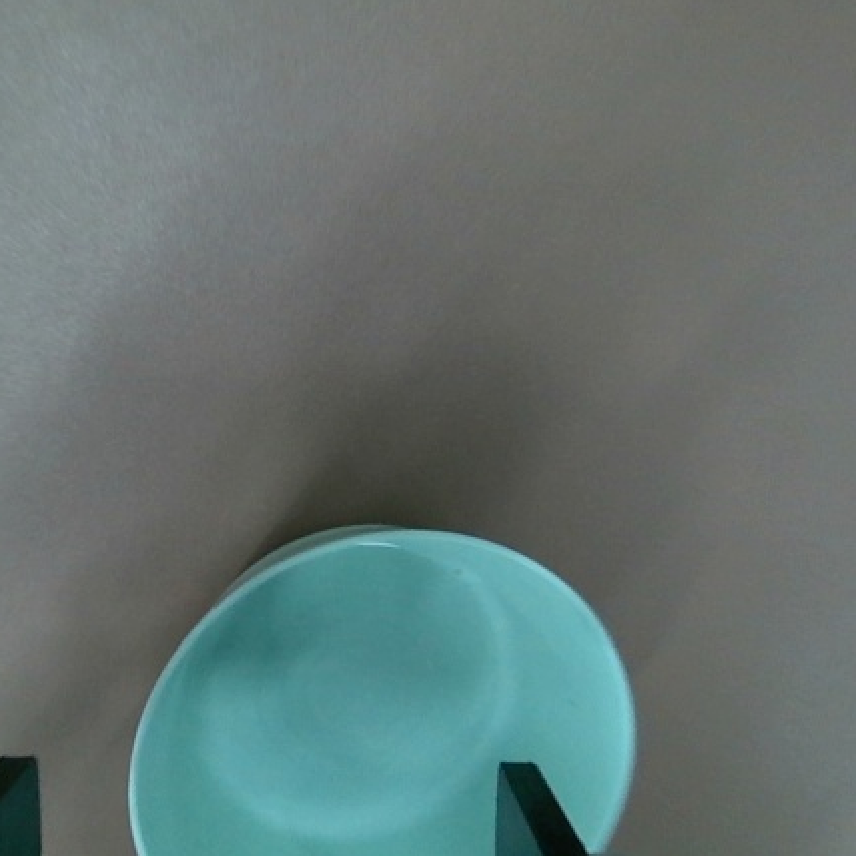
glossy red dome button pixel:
Not in this picture.
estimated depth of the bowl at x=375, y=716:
22 cm.
